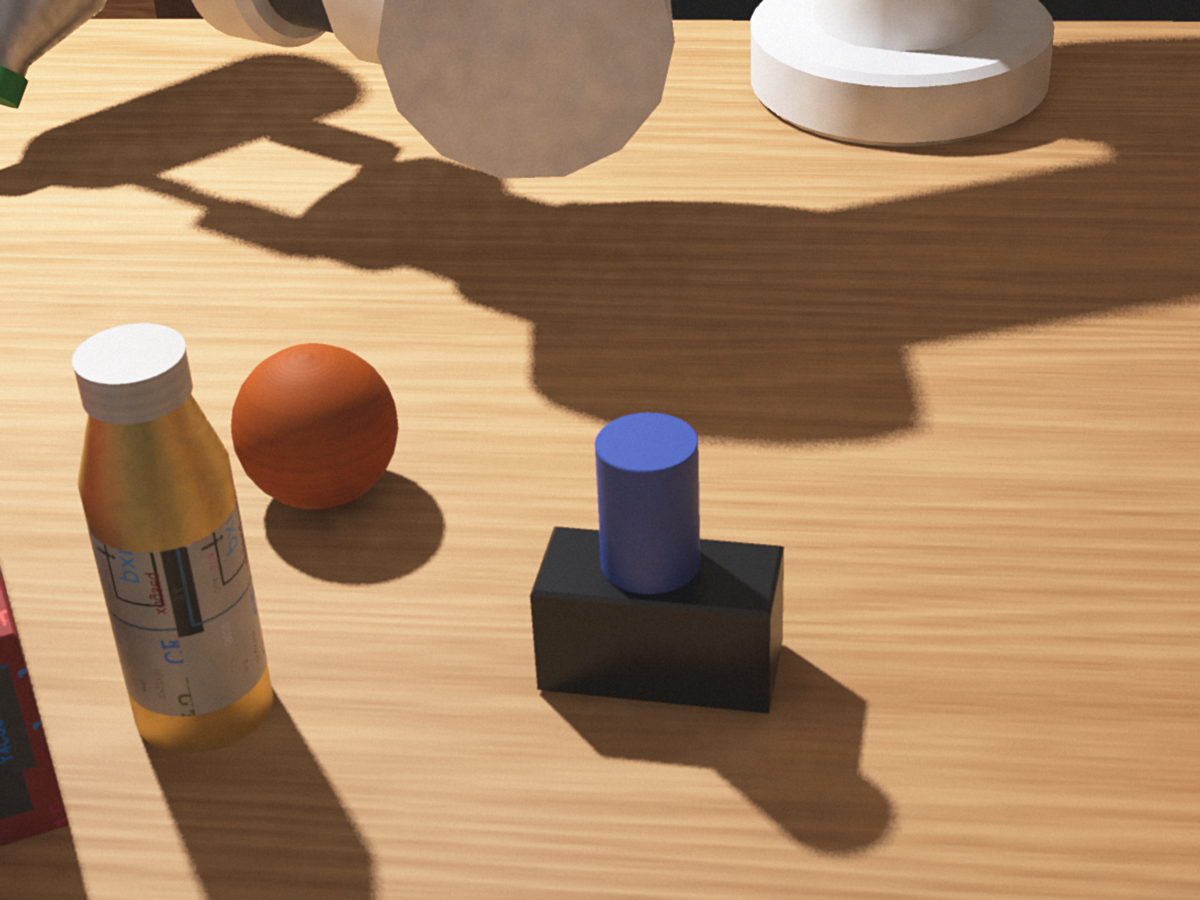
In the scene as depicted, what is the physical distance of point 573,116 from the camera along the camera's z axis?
72.6cm

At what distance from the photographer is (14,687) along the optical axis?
527 millimetres

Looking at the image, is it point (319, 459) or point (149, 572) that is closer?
point (149, 572)

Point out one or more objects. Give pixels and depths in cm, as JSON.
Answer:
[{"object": "bottle", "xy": [169, 544], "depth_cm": 53.9}, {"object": "block", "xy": [660, 633], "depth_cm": 57.4}]

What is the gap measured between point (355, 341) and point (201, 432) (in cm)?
23.5

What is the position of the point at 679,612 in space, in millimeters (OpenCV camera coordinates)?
(23, 47, 568)

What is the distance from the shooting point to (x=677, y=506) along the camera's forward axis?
0.556 metres

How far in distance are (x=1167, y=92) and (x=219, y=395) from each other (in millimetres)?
472

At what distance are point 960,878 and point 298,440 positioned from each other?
25.6 centimetres

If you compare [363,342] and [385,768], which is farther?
[363,342]

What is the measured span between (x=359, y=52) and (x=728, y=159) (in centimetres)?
18.6

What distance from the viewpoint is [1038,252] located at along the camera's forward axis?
80.4cm

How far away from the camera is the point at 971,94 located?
2.860 ft

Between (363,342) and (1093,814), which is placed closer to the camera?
(1093,814)

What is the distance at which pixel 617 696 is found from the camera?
23.32 inches

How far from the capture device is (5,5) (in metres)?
0.861

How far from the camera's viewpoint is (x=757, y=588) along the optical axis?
57.2 centimetres

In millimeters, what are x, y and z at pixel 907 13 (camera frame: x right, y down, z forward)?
(138, -195, 877)
